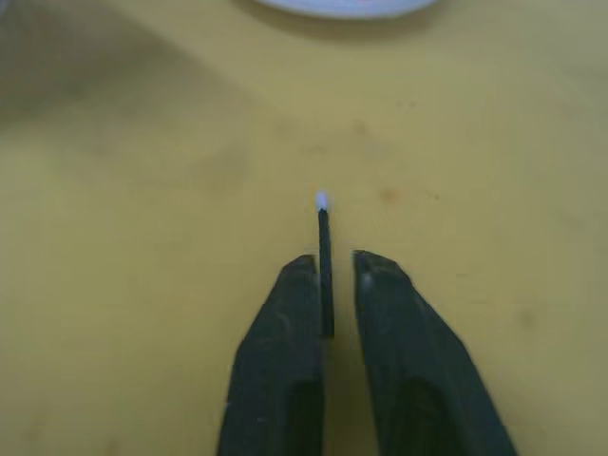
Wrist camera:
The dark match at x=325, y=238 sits 10.3 cm from the camera.
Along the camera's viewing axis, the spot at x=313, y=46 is 15.3 cm out.
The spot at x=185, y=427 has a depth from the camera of 7.7 cm.
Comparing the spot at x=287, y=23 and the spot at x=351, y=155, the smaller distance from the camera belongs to the spot at x=351, y=155.
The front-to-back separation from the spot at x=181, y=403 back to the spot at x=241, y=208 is 2.9 cm.
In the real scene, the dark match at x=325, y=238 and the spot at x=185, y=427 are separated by 5.6 cm, point to point.
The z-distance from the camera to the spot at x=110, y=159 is 11.6 cm.
